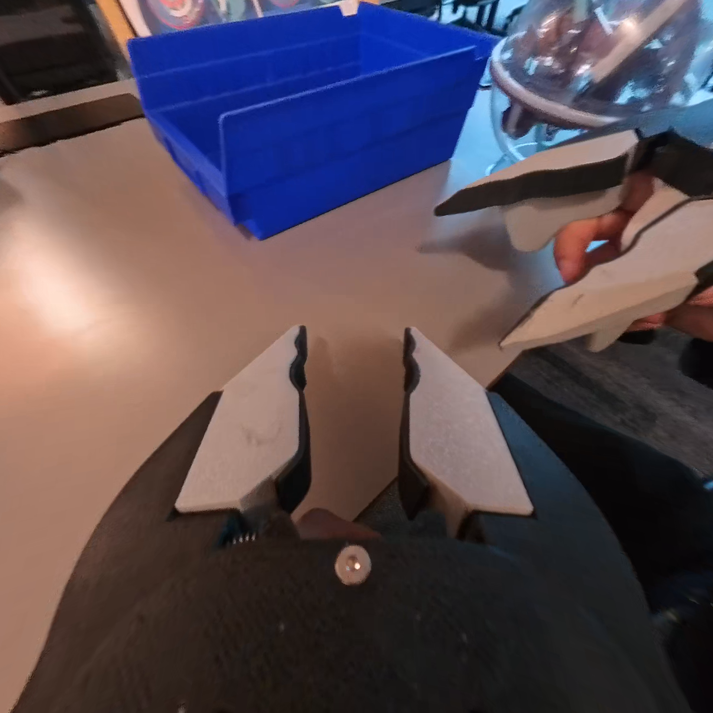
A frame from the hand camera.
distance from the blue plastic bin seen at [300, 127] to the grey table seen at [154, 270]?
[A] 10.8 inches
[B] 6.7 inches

B

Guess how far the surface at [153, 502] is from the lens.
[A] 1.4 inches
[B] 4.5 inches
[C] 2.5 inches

C

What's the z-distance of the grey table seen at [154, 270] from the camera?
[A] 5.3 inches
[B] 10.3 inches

B

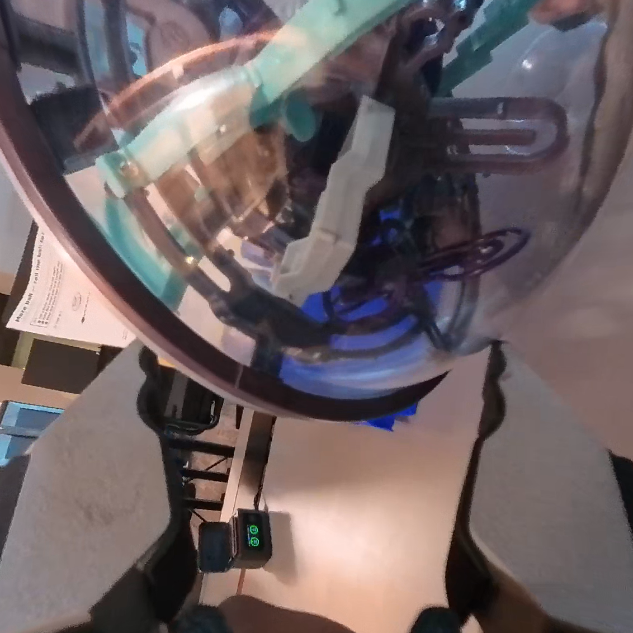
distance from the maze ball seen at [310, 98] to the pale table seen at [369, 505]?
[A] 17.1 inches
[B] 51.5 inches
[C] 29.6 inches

A

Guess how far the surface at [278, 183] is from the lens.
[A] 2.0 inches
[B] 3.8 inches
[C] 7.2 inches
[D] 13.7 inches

B

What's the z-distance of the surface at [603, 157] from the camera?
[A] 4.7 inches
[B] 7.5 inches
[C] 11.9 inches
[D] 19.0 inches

A

